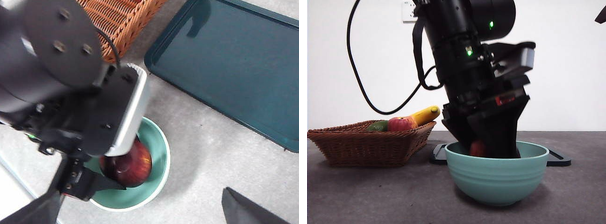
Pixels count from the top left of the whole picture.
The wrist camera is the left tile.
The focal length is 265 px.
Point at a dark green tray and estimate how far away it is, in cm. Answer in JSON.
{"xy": [242, 69], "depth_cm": 36.4}
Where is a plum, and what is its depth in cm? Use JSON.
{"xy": [127, 164], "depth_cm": 30.6}
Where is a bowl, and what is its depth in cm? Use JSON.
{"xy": [155, 142], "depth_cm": 33.3}
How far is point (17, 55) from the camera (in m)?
0.133
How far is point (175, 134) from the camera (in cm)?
36.7
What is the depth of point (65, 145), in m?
0.219
